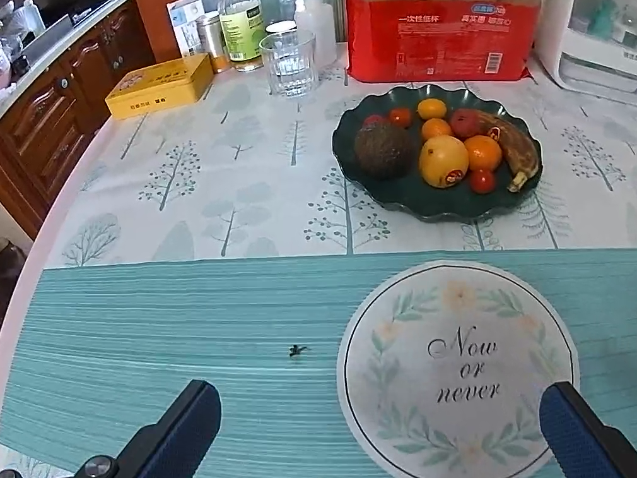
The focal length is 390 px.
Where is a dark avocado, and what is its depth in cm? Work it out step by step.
Location: (383, 151)
Endpoints: (356, 133), (411, 168)
Size in the image = √((411 − 356)² + (168 − 133)²) = 65 px
True size ≈ 6.7 cm
Depth = focal length × true size ÷ size in the image = 390 × 6.7 ÷ 65 = 40.2 cm
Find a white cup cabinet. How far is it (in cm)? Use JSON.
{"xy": [618, 12], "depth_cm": 41.7}
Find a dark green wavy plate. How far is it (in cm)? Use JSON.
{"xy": [416, 202], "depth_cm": 38.9}
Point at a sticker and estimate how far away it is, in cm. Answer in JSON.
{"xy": [453, 177], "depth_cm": 38.0}
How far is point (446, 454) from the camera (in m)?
0.264
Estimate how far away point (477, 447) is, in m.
0.266
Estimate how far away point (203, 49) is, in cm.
57.7
